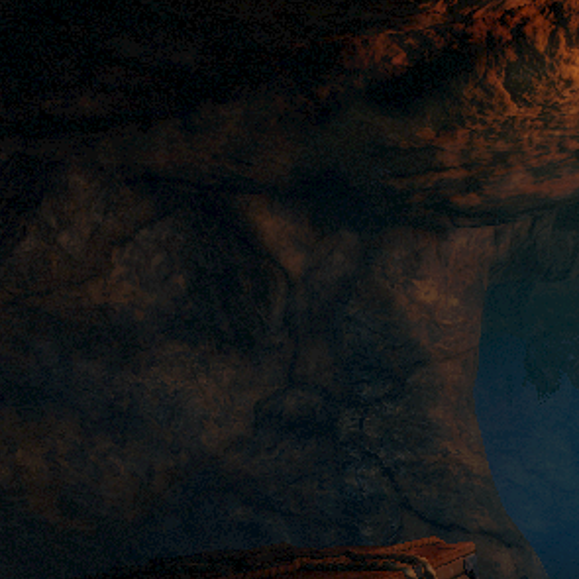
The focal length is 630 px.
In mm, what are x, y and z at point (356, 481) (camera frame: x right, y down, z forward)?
(811, 2395, 7797)

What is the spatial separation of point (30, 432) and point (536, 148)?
5.15 meters

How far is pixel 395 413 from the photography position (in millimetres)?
7888

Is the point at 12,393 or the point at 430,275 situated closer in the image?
the point at 12,393

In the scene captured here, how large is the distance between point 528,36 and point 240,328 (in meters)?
3.89

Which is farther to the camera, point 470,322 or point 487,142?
point 470,322

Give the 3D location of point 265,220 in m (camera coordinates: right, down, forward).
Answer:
(-0.29, -0.69, 7.04)

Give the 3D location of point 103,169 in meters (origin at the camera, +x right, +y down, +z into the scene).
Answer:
(-1.72, -1.08, 5.81)

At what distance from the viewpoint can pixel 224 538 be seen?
7.43 meters

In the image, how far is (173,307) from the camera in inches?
278

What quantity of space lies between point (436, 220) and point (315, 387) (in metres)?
2.38

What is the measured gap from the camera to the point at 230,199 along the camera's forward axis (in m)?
6.73

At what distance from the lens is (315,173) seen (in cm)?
658

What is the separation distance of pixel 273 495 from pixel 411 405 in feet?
6.53

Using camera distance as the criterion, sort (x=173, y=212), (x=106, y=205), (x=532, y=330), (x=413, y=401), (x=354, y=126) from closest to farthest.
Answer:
(x=354, y=126)
(x=106, y=205)
(x=173, y=212)
(x=413, y=401)
(x=532, y=330)

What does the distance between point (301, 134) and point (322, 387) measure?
3.49m

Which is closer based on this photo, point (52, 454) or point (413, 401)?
point (52, 454)

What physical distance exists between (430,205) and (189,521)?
14.6 feet

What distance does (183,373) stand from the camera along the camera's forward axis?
717 centimetres

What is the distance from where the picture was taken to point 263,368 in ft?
25.5

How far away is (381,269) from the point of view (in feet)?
25.9

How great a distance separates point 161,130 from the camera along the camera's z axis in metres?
5.43

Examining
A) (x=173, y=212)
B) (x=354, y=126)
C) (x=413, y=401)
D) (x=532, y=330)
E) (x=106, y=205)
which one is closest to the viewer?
(x=354, y=126)
